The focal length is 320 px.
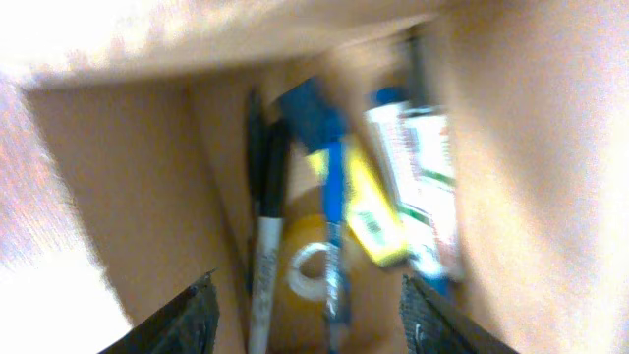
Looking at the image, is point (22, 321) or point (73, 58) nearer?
point (73, 58)

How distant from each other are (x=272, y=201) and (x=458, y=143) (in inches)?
4.32

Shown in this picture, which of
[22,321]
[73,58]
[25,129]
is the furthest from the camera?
[22,321]

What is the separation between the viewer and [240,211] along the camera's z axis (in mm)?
193

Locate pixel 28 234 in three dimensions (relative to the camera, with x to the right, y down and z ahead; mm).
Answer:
(-186, 39, 207)

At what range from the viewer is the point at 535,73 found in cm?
16.6

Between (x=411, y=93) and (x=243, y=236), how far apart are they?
12.8 cm

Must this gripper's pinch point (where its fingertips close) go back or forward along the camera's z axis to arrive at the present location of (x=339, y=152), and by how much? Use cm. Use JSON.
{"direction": "forward", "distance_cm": 7.6}

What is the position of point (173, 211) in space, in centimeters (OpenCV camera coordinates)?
(-6.0, 1.6, 13.9)

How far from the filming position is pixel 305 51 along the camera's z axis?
0.537 ft

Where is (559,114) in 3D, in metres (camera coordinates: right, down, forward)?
(0.135, -0.033, 0.171)

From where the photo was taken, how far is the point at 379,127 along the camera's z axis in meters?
0.175

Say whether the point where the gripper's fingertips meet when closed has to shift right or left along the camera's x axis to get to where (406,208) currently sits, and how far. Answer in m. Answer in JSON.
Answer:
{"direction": "right", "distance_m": 0.054}

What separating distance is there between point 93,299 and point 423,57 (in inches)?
10.30

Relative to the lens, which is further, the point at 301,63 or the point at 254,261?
the point at 254,261

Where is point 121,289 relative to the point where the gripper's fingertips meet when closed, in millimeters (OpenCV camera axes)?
(-60, 1, 6)

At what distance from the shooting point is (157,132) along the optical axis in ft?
0.457

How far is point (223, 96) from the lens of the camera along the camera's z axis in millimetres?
176

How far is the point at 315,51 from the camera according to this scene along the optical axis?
168mm

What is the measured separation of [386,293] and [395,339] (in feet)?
0.119

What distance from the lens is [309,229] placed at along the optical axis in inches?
7.60

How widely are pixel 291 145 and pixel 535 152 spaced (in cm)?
13.7

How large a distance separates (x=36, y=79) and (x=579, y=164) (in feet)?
0.799

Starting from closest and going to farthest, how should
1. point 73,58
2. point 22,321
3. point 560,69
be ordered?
point 73,58, point 560,69, point 22,321

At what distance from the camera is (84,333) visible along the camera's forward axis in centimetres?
22.7

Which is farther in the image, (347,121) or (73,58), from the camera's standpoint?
(347,121)

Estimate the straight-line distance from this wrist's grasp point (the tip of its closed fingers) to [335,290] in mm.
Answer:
95
